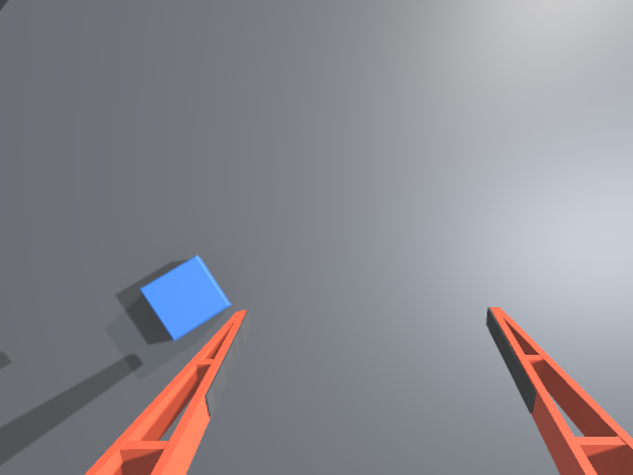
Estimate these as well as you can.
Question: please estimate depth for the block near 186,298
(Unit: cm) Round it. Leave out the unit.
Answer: 24

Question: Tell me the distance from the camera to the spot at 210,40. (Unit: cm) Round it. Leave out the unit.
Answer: 29

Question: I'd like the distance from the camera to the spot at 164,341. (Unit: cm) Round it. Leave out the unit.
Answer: 26

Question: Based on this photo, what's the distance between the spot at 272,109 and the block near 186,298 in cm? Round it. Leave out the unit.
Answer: 13

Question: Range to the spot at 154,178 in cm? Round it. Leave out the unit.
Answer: 27

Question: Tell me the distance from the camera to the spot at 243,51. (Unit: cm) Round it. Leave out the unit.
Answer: 29

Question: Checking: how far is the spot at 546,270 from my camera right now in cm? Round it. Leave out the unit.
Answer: 29

